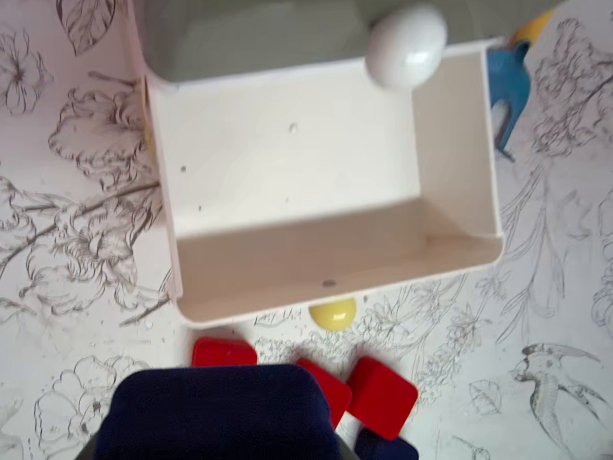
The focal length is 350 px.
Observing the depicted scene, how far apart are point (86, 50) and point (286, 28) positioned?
216 mm

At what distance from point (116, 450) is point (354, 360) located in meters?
0.309

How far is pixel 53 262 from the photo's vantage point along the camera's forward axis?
236 millimetres

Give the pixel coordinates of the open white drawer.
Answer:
(330, 250)

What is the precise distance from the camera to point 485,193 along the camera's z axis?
0.796ft

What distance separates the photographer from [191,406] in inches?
2.57

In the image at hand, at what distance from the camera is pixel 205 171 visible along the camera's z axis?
0.211 metres

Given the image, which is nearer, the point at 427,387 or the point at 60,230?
the point at 60,230

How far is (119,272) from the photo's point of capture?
0.257 m

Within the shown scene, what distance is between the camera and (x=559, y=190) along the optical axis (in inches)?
17.71

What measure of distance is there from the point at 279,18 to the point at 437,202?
0.181m

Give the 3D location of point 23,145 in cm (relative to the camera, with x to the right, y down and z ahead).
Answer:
(-21.9, -6.3, 23.1)

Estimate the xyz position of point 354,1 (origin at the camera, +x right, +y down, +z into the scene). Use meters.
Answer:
(0.014, -0.073, 0.131)

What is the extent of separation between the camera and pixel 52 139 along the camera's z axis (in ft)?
0.787

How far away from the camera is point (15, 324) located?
22.2 centimetres

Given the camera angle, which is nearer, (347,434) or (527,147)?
(347,434)

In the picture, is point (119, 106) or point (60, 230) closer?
point (60, 230)

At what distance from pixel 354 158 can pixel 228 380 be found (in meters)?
0.203
